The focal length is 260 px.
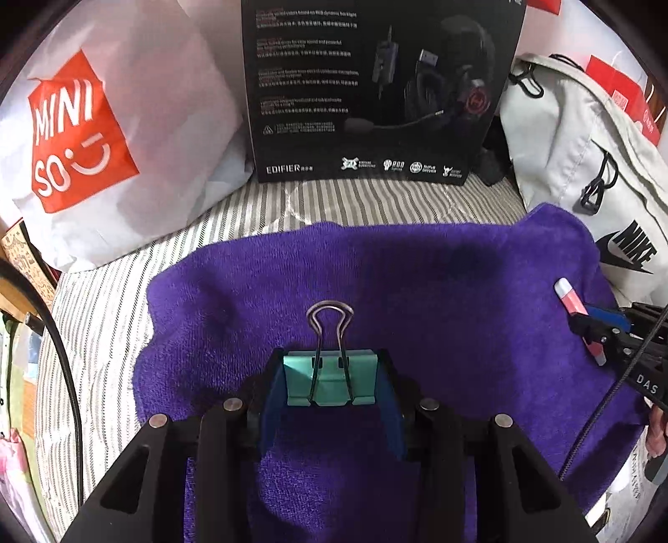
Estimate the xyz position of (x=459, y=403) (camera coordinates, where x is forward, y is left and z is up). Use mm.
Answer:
(119, -71, -62)

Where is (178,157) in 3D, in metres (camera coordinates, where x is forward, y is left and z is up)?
(0.125, 0.096, 0.083)

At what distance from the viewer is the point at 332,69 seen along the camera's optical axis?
12.8cm

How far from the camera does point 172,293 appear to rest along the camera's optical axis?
0.111 meters

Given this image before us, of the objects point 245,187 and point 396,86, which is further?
point 245,187

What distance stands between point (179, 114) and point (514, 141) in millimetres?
315

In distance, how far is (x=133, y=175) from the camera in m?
0.102

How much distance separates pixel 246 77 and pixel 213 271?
136mm

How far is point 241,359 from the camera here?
114 mm

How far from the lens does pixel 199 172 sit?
0.153 metres

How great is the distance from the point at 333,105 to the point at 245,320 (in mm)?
161

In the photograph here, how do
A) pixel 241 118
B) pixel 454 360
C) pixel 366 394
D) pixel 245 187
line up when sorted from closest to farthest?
pixel 366 394 → pixel 454 360 → pixel 241 118 → pixel 245 187

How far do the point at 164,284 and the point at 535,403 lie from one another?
234 mm

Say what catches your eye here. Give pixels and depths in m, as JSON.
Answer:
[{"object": "binder clip", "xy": [330, 382], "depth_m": 0.111}, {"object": "purple towel", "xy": [418, 293], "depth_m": 0.150}]

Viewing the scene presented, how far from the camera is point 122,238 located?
141 millimetres

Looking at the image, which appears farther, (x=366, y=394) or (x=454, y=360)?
(x=454, y=360)

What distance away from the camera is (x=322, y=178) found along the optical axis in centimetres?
21.4

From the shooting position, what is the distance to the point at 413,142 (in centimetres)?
18.7
